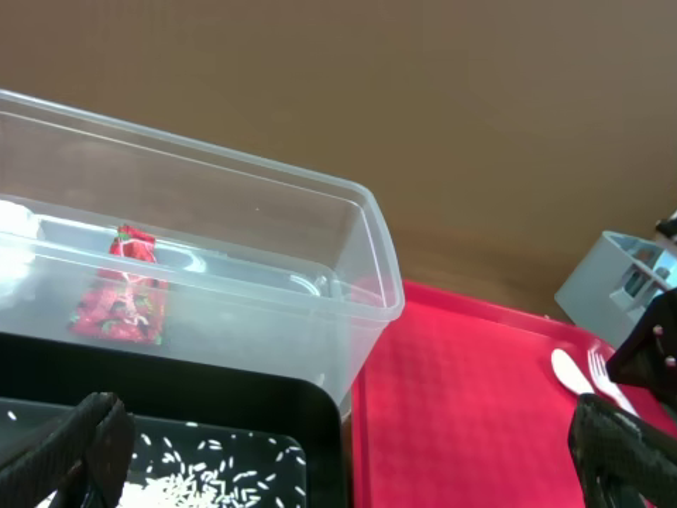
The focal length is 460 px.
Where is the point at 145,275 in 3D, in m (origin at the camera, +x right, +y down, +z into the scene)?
(-0.096, 0.011, 0.232)

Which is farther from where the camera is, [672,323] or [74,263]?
[672,323]

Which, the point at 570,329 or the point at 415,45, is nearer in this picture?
the point at 570,329

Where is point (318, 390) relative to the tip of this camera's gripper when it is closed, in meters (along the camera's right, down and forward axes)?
(-0.014, 0.047, 0.177)

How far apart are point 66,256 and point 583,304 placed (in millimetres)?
520

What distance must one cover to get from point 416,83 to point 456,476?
441mm

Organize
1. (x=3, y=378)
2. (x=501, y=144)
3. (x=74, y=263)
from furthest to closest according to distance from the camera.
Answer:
(x=501, y=144), (x=3, y=378), (x=74, y=263)

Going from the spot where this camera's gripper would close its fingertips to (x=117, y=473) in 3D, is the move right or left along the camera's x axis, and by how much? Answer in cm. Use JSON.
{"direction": "left", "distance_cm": 4.6}

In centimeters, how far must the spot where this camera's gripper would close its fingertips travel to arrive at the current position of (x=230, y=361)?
19.2

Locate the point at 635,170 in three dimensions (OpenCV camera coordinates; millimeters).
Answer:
(426, -120, 639)

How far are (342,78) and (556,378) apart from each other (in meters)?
0.405

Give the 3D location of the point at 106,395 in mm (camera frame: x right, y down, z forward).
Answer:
(-45, 28, 90)

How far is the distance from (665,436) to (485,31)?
22.07 inches

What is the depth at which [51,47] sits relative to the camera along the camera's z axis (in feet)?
1.675

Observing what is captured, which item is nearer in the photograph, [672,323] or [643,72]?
[672,323]

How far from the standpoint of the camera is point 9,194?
0.384 m

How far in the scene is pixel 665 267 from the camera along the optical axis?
53.7 centimetres

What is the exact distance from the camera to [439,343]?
415 millimetres

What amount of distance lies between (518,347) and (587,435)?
0.385 metres

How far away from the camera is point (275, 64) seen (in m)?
0.535

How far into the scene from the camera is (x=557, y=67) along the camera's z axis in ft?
1.833

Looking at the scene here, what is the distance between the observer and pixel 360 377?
1.093 feet

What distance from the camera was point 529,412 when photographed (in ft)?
1.214

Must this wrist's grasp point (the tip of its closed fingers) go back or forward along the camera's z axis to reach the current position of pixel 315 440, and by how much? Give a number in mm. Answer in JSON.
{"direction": "forward", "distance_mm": 177}

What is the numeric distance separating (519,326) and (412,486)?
25.1 centimetres

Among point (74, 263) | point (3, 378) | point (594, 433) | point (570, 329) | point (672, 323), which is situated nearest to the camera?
point (594, 433)

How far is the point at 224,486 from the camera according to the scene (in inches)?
9.74
